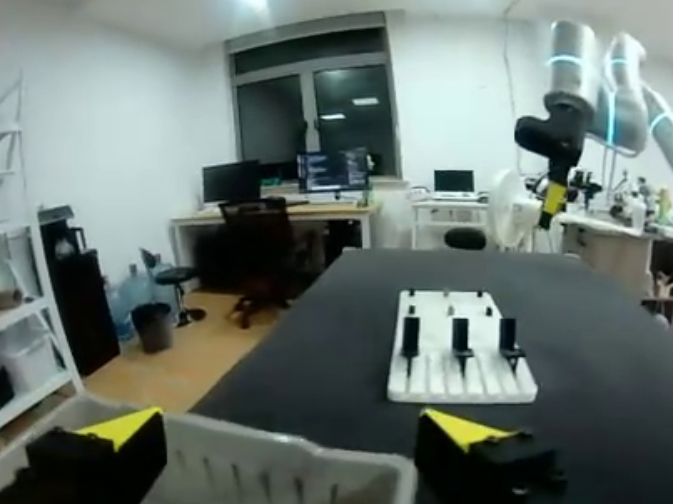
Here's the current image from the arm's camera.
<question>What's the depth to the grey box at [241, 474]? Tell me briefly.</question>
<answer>Relative to the camera, the grey box at [241, 474] sits at a depth of 0.170 m.</answer>
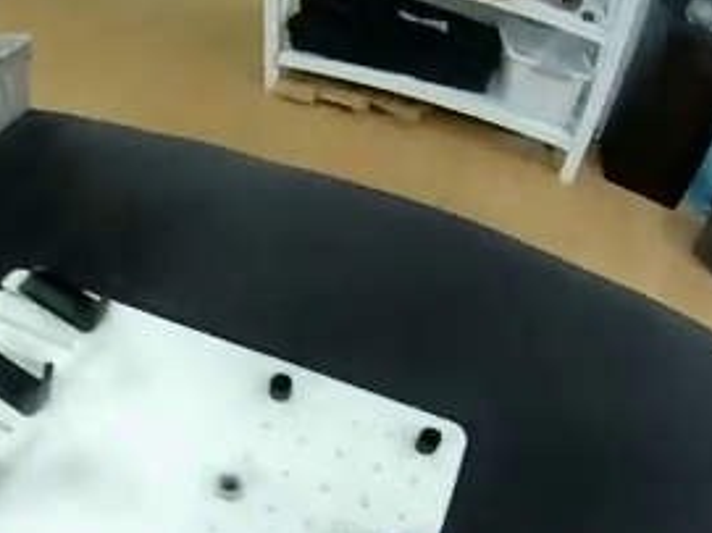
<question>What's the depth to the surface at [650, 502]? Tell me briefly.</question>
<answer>Relative to the camera, the surface at [650, 502] sits at a depth of 0.269 m.</answer>
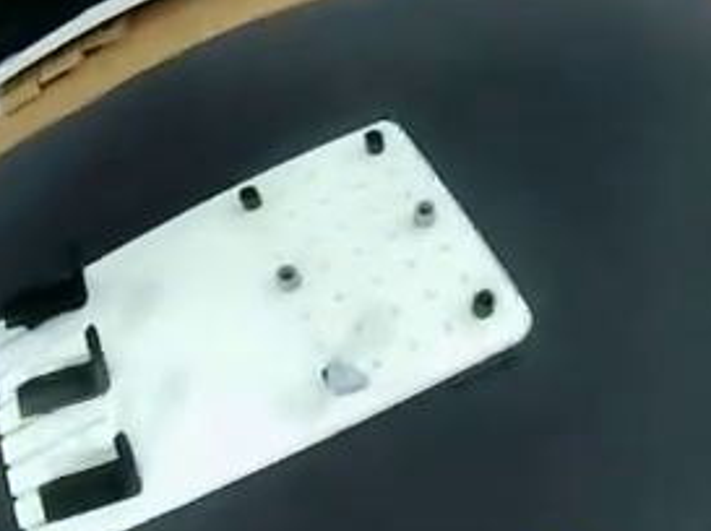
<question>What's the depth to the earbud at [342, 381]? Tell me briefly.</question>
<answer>Relative to the camera, the earbud at [342, 381] sits at a depth of 0.229 m.</answer>
